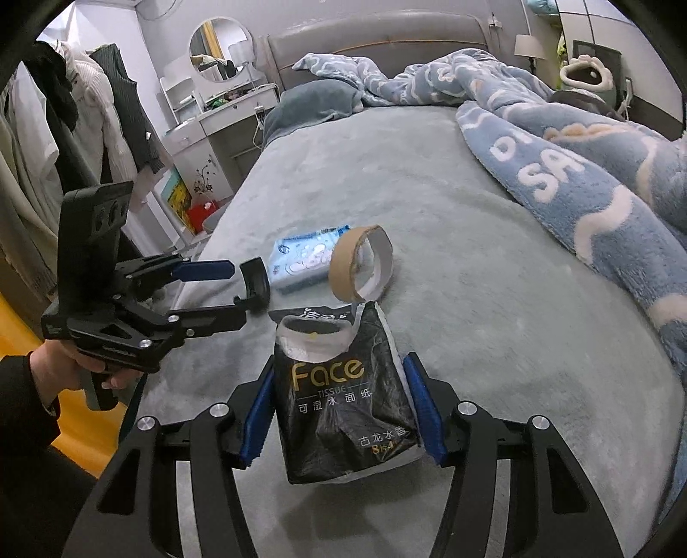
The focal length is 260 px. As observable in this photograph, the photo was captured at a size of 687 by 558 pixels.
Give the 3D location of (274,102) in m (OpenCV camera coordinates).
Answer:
(-0.385, -1.056, 1.180)

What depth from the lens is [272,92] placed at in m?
1.143

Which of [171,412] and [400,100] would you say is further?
[400,100]

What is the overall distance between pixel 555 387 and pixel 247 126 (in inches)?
73.01

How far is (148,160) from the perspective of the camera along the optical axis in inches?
30.35

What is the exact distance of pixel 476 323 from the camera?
0.143m

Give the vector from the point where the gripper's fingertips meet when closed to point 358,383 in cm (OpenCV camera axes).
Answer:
(0.5, -0.2, -3.6)

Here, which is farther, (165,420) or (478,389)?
(165,420)

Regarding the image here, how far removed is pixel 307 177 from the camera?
0.384m

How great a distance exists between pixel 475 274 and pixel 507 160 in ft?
0.525

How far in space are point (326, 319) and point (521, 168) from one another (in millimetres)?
245

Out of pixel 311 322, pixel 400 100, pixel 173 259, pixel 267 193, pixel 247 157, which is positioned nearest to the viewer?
pixel 311 322

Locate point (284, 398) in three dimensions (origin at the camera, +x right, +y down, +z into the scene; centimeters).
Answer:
(-2.2, 4.1, 9.2)

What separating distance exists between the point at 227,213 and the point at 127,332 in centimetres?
33.4

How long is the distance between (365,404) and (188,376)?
15.0 centimetres

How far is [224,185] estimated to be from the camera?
1.487m

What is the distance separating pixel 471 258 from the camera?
0.595 ft

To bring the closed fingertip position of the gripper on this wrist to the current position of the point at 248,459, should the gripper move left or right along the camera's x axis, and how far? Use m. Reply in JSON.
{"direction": "left", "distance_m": 0.029}

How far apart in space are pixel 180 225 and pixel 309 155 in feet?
3.736

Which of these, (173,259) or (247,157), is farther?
(247,157)

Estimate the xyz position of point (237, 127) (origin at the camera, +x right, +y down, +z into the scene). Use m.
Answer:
(-0.684, -1.048, 1.376)

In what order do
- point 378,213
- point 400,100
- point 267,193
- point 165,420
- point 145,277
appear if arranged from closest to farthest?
point 165,420
point 145,277
point 378,213
point 267,193
point 400,100

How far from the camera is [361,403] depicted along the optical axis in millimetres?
89

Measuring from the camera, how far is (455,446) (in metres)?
0.061

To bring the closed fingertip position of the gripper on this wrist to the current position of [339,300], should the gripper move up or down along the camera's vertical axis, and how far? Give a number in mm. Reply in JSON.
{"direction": "up", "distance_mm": 29}

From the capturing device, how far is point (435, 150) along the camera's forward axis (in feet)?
1.166

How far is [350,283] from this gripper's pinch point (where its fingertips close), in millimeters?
47
